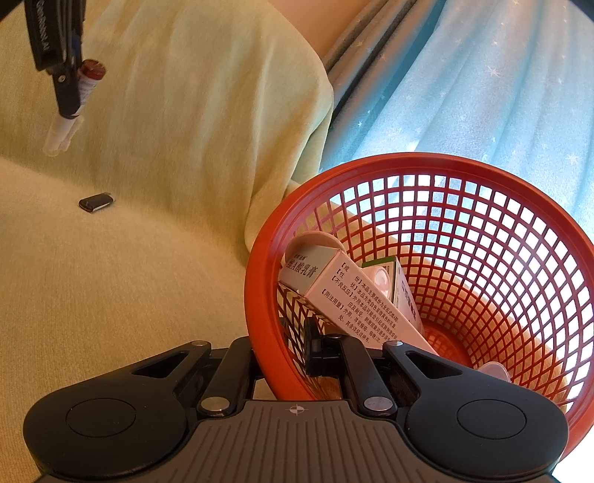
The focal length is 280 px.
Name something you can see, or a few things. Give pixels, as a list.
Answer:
- basket [260,260]

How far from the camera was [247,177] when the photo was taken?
17.91 inches

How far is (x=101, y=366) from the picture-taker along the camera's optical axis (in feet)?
0.423

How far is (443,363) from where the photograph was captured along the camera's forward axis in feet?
0.233

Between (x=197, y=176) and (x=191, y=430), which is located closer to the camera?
(x=191, y=430)

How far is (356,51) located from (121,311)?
0.616 metres

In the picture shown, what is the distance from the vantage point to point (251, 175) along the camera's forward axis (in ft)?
1.498

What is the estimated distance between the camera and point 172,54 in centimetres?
28.3

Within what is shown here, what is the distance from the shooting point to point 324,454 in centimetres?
4.2

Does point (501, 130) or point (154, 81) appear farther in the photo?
point (501, 130)

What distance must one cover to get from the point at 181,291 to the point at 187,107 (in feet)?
0.902

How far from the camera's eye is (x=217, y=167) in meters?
0.421

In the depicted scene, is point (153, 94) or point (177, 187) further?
point (177, 187)

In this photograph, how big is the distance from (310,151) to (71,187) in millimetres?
418

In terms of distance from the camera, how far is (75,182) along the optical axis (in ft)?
0.950

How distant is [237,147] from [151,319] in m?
0.321

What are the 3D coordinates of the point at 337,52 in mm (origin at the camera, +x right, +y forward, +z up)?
(78, 481, 462)

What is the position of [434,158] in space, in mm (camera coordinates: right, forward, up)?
(101, 185, 79)
